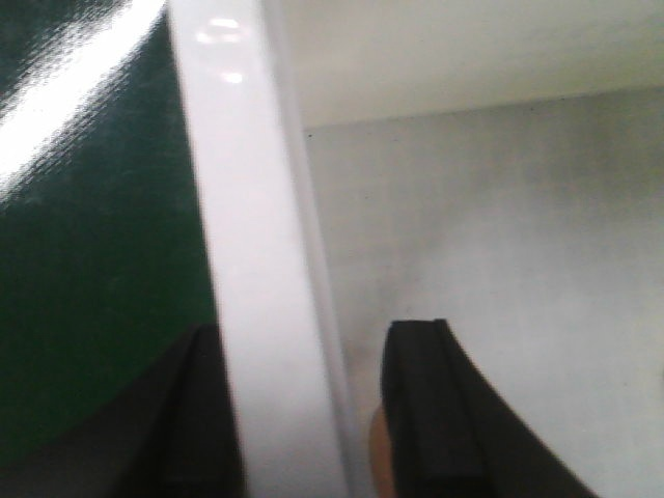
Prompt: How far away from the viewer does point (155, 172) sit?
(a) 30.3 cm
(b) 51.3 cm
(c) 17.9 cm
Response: a

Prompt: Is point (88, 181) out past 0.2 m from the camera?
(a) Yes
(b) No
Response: a

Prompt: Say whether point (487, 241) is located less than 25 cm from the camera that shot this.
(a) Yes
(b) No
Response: b

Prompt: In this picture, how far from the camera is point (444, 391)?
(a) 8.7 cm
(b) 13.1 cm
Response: a

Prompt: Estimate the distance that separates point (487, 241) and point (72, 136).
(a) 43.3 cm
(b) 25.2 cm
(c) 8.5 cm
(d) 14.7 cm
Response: b

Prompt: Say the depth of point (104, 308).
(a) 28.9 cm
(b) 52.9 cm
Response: a

